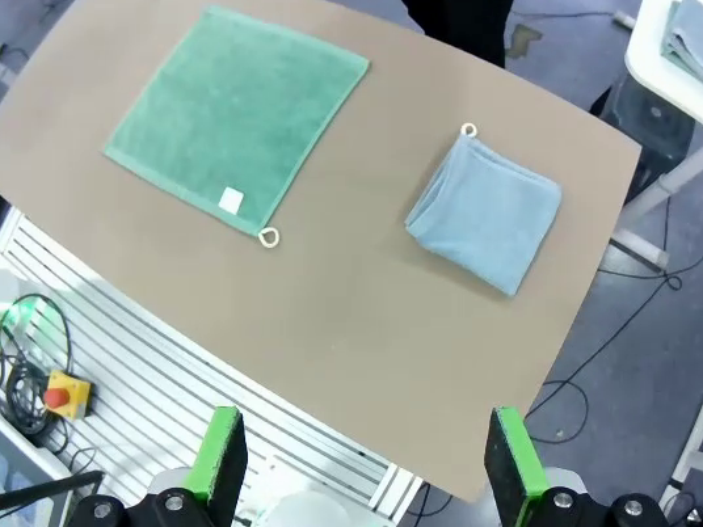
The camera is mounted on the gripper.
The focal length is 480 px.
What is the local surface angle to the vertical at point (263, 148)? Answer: Around 89°.
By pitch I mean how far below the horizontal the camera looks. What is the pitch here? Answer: Around 76°.
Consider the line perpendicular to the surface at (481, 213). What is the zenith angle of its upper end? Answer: Around 11°.
